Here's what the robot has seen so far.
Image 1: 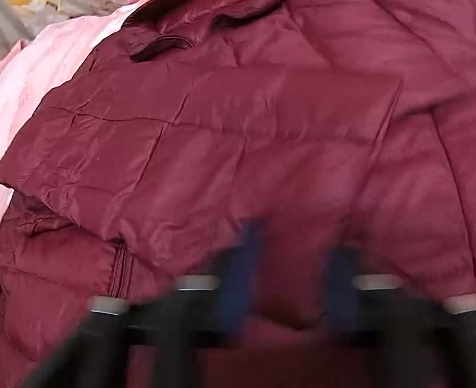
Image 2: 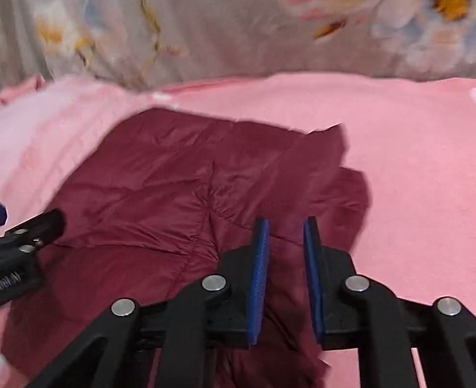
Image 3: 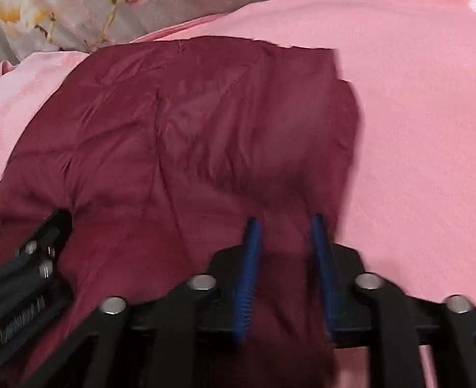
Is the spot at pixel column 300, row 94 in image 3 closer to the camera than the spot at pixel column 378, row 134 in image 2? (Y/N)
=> Y
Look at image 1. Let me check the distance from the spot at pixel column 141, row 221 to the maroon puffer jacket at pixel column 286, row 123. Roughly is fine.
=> 9 cm
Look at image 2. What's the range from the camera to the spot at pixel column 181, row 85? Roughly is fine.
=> 52 cm
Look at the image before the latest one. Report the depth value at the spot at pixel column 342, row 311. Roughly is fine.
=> 7 cm
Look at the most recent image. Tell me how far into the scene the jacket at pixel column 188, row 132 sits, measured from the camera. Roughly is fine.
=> 13 cm
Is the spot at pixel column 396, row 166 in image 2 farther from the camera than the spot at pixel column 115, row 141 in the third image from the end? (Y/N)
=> Y
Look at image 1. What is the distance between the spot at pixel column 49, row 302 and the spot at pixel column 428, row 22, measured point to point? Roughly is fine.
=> 32 cm
